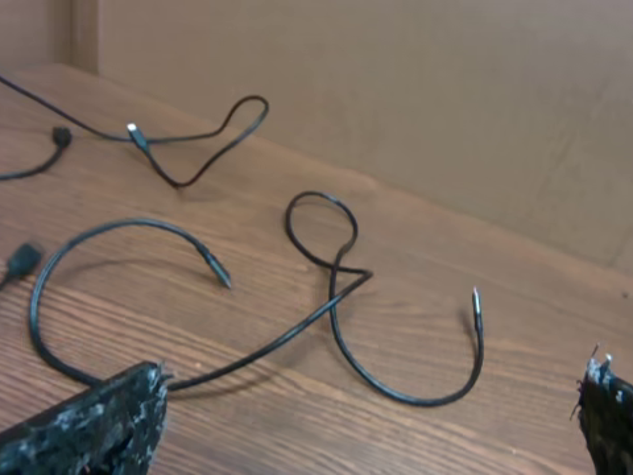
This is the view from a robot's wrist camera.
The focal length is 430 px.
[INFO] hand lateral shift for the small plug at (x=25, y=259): left: 251mm
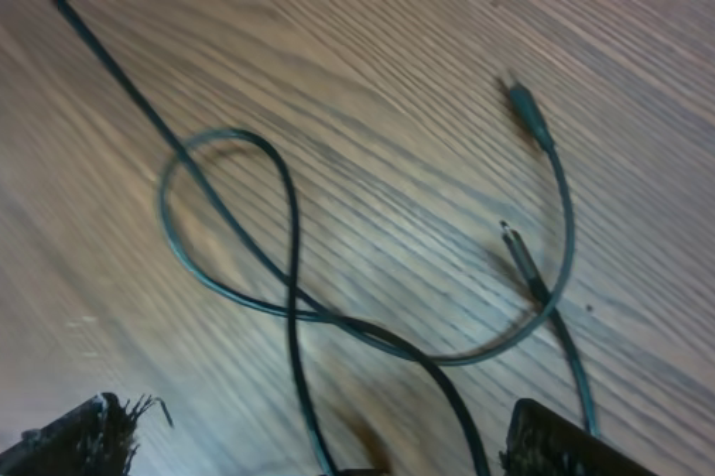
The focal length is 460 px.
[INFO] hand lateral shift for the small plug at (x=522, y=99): right: 102mm
